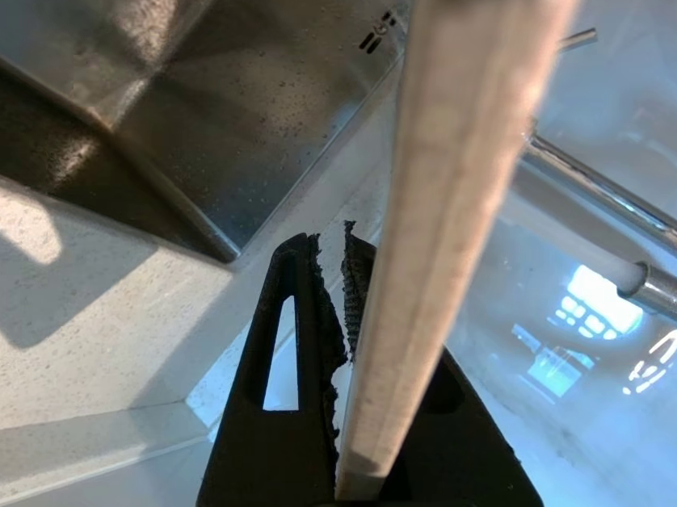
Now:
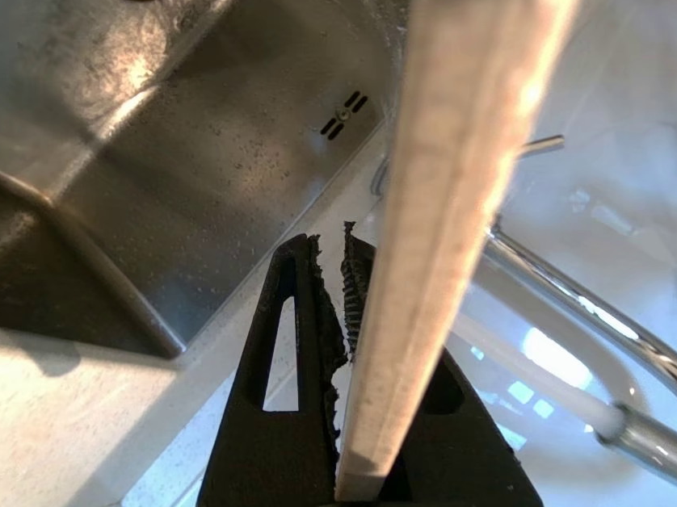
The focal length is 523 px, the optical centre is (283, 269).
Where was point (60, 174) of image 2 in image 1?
[118, 101]
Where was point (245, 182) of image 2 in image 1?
[288, 98]
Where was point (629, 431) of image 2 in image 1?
[647, 285]
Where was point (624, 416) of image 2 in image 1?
[643, 271]
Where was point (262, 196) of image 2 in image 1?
[305, 111]
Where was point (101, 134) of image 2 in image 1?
[153, 61]
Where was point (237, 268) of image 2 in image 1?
[284, 179]
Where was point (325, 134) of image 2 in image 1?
[364, 48]
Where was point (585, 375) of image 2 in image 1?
hidden
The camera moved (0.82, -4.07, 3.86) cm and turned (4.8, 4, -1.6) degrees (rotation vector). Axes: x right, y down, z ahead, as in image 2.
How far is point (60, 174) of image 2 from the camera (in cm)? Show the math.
Same point in image 1: (118, 101)
Lens distortion: small
With the camera's turn undone = (118, 101) rotated by (-4.8, -4, 1.6) degrees = (86, 140)
Disparity in y = 140 − 174 = -34 px
Pixels from centre = 140 − 269 = -129 px
Depth = (focal length × move down − pixels from centre × move ahead) / disparity = (523 × (-4.07) − (-129) × 3.86) / (-34) = (-2128.61 − (-497.94)) / (-34) = -1630.67 / (-34) = 48.0 cm
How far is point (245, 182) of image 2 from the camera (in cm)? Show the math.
Same point in image 1: (288, 98)
Lens distortion: small
With the camera's turn undone = (288, 98) rotated by (-4.8, -4, 1.6) degrees = (256, 145)
Disparity in y = 145 − 182 = -37 px
Pixels from centre = 145 − 269 = -124 px
Depth = (focal length × move down − pixels from centre × move ahead) / disparity = (523 × (-4.07) − (-124) × 3.86) / (-37) = (-2128.61 − (-478.64)) / (-37) = -1649.97 / (-37) = 44.6 cm
